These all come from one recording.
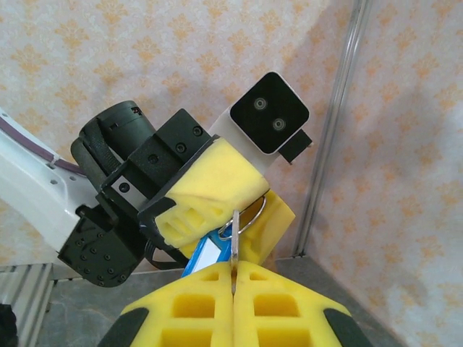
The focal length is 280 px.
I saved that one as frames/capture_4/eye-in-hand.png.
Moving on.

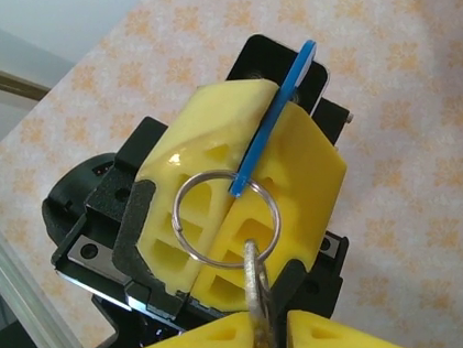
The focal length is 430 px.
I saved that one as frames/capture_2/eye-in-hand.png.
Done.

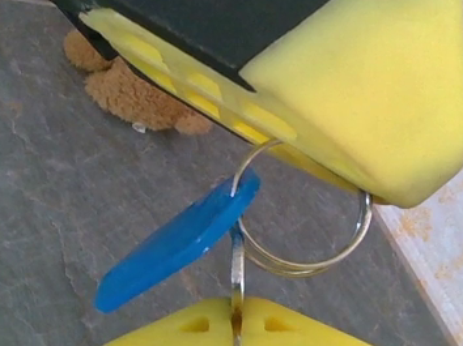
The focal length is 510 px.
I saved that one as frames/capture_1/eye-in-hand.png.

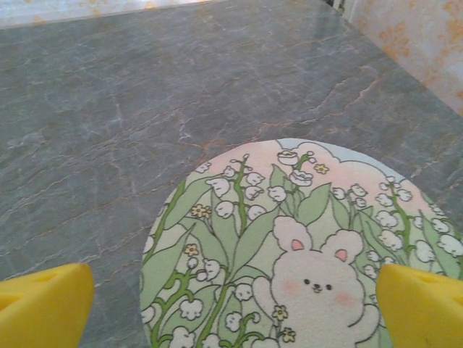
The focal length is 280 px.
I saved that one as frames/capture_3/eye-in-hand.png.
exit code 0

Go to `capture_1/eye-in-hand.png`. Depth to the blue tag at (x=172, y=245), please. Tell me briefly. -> The camera is 9.8 cm from the blue tag at (x=172, y=245).
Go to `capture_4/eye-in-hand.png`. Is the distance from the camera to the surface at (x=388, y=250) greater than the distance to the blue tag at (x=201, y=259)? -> Yep.
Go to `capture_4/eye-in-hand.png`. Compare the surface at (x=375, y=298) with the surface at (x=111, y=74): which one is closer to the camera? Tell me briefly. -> The surface at (x=111, y=74) is closer.
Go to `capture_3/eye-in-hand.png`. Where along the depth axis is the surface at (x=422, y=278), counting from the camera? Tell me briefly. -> Depth: 8.0 cm.
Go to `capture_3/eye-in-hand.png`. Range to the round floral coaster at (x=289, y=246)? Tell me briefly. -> It's 16.0 cm away.
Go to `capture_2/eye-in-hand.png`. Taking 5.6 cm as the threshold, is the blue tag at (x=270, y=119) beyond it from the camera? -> Yep.
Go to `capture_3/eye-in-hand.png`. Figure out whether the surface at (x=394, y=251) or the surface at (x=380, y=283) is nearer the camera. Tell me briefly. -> The surface at (x=380, y=283) is nearer.
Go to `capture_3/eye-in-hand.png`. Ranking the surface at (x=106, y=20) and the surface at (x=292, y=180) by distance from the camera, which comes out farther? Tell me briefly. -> The surface at (x=106, y=20), I'd say.
